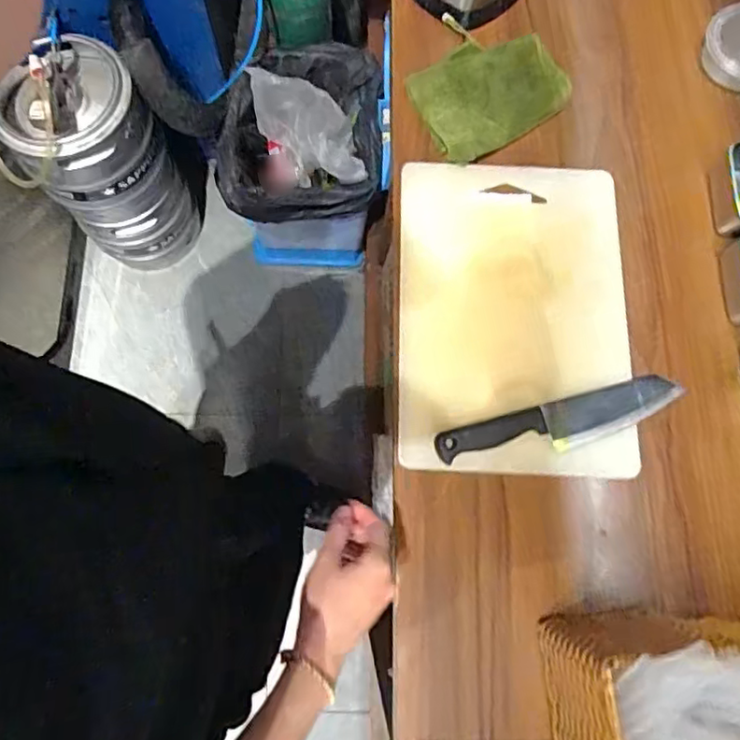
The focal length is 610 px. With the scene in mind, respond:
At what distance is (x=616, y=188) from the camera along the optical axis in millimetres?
726

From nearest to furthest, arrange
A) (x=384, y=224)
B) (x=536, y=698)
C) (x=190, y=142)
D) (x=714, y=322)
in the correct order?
(x=536, y=698) < (x=714, y=322) < (x=190, y=142) < (x=384, y=224)

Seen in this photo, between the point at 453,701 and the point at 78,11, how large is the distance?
1.210m

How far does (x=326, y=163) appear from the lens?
1.116 meters

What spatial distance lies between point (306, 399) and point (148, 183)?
62.6 cm

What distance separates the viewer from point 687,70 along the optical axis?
2.463 ft

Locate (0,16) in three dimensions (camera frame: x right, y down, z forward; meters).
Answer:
(-0.159, -0.151, 0.236)

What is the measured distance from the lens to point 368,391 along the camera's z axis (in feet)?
4.880

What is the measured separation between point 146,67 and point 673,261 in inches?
35.29

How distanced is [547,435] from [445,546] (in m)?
0.153

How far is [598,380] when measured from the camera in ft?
2.209

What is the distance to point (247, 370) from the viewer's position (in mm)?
1525

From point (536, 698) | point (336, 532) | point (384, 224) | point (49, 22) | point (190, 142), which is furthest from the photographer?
point (384, 224)

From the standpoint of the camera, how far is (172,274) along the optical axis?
1.521m

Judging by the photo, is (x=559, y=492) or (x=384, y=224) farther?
(x=384, y=224)

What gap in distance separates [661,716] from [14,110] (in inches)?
47.55

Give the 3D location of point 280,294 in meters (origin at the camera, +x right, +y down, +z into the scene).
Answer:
(-0.232, -0.200, 1.543)

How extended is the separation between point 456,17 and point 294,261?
2.810 feet

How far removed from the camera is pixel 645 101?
73.9cm

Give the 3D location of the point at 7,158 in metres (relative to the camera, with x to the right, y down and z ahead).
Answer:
(-0.640, -0.374, 1.005)

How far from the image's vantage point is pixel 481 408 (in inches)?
26.19

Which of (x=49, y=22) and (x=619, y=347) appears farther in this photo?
(x=49, y=22)

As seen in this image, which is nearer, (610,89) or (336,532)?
(336,532)
